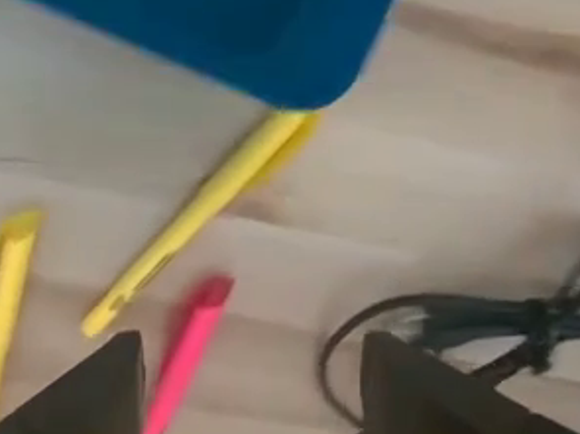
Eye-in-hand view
Estimate depth: the pink-red marker seen at column 172, row 362.
about 260 millimetres

What distance separates the pink-red marker seen at column 172, row 362 from the yellow marker seen at column 203, row 217?
about 65 millimetres

Taking 100 millimetres as the threshold, is the yellow marker seen at column 203, row 217 beyond it from the camera? True or false?
true

At what distance from the camera does the surface at column 335, row 73 appear?
about 188 millimetres

